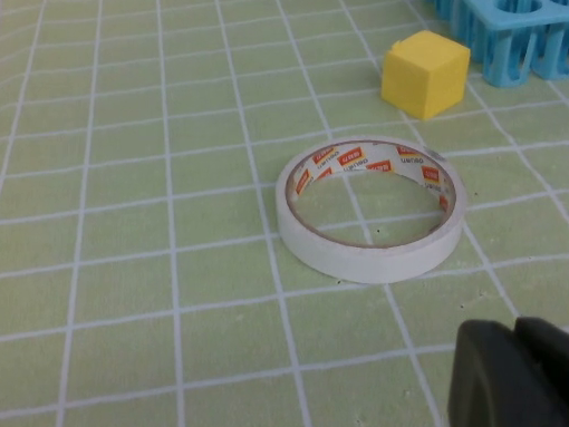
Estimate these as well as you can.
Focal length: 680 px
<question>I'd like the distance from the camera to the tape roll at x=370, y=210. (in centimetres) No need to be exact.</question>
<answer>About 35 centimetres.</answer>
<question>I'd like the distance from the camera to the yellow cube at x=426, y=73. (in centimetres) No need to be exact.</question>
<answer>About 39 centimetres.</answer>
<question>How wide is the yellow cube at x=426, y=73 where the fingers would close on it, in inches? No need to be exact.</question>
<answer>Looks like 2 inches.</answer>
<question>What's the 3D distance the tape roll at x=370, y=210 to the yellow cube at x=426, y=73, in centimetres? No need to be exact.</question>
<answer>approx 9 centimetres</answer>
